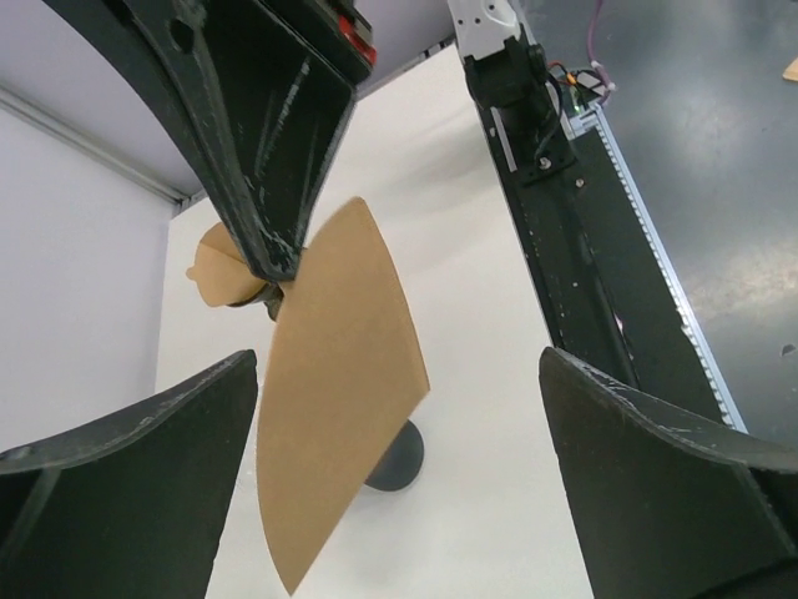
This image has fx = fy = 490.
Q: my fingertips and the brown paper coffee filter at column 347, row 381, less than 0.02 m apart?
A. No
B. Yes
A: A
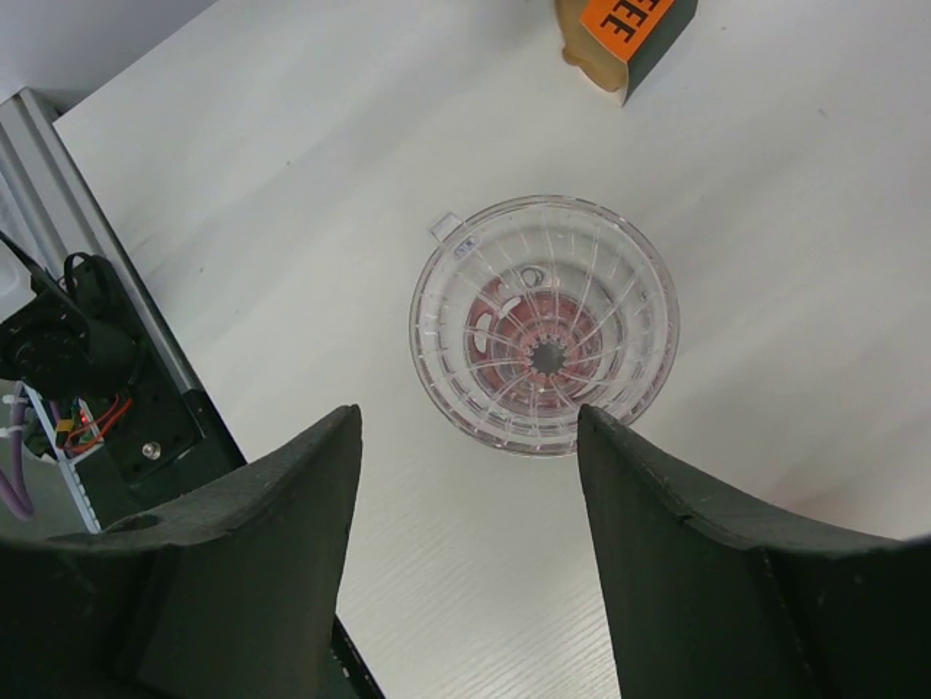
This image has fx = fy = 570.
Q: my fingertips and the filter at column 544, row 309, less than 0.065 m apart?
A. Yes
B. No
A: B
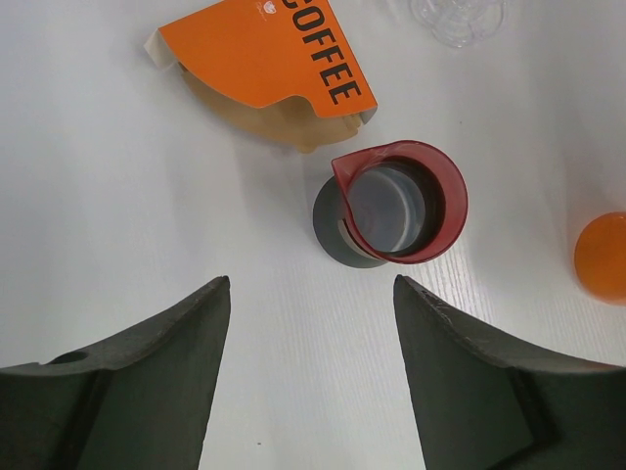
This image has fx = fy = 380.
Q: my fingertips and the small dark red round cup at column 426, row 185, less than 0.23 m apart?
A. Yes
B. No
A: A
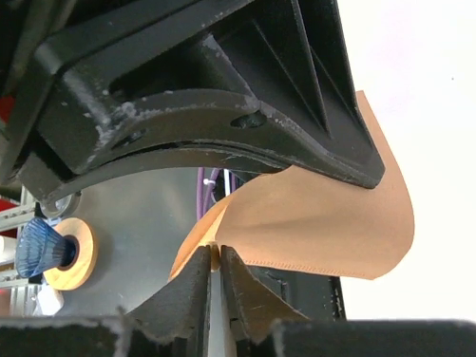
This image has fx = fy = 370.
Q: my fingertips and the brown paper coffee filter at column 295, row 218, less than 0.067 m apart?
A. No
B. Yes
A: B
